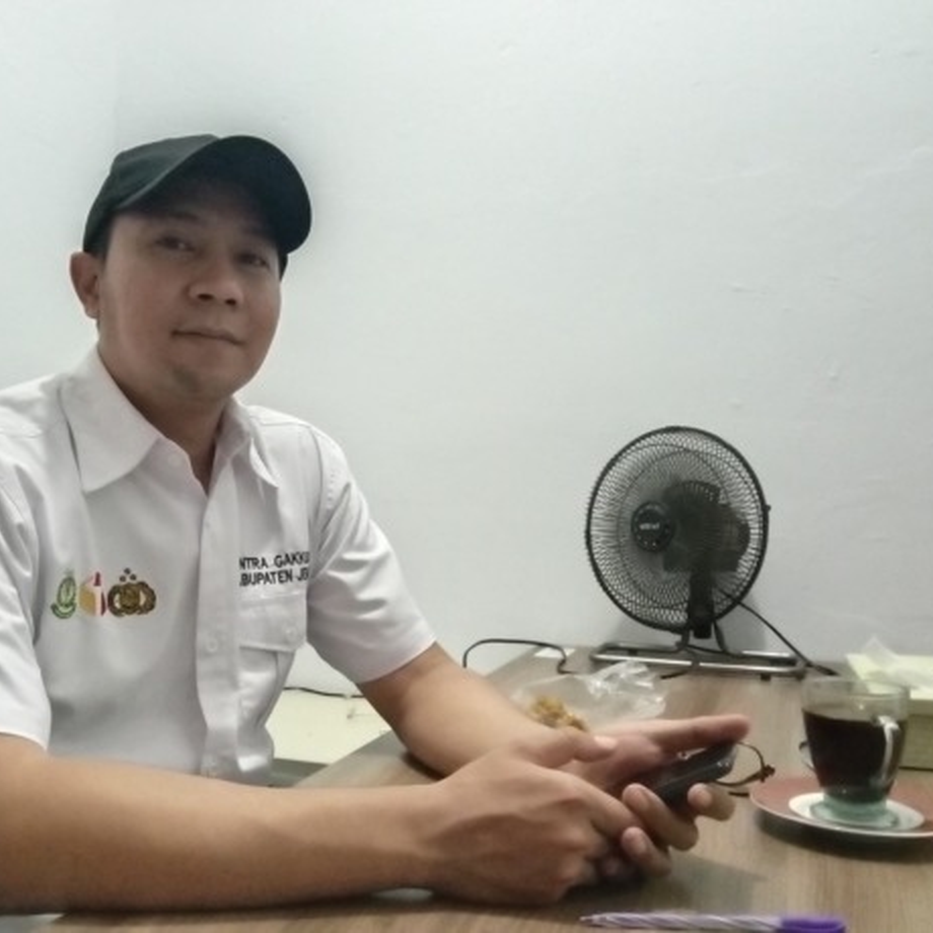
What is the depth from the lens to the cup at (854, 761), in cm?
67.5
